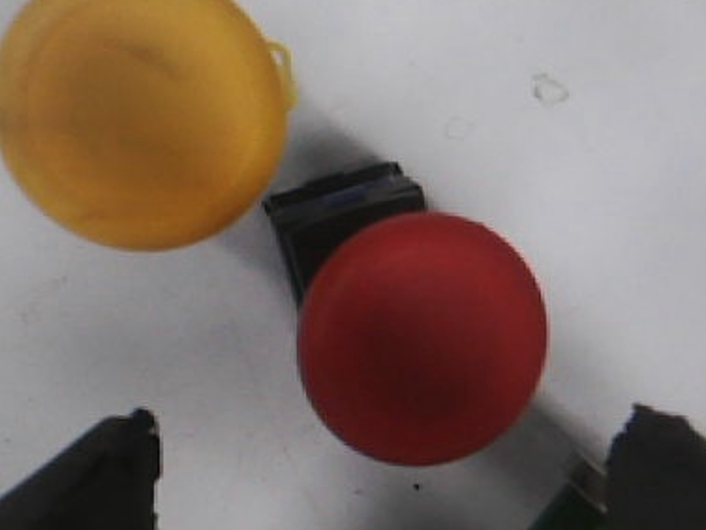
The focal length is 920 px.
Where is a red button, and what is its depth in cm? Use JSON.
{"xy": [423, 320], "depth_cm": 13.5}
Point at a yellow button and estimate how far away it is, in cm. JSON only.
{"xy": [145, 98], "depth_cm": 12.3}
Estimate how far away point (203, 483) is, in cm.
21.0
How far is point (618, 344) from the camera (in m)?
0.229
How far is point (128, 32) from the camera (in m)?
0.121
